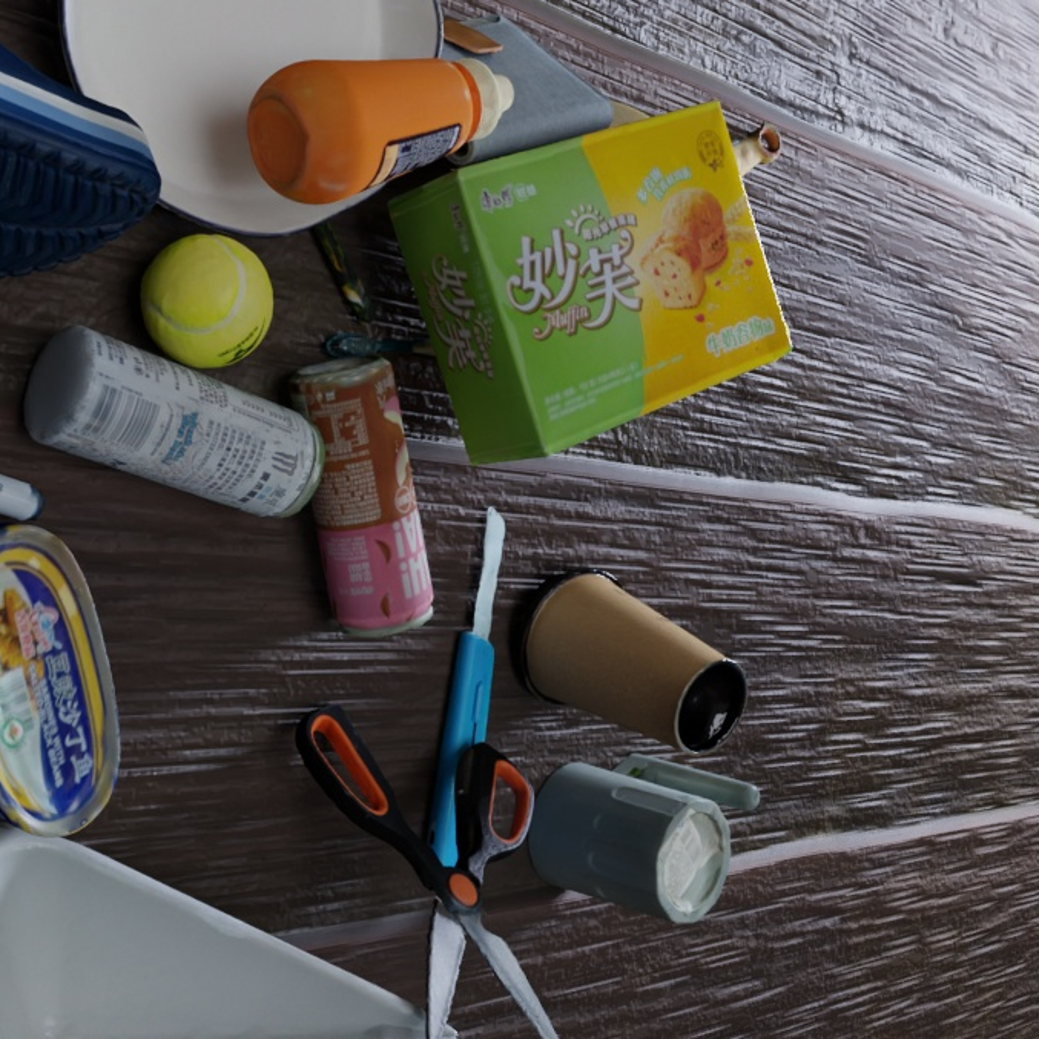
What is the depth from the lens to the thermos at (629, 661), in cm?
87.5
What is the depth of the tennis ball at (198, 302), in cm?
69.3
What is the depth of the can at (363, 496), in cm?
77.1
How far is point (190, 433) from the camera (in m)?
0.662
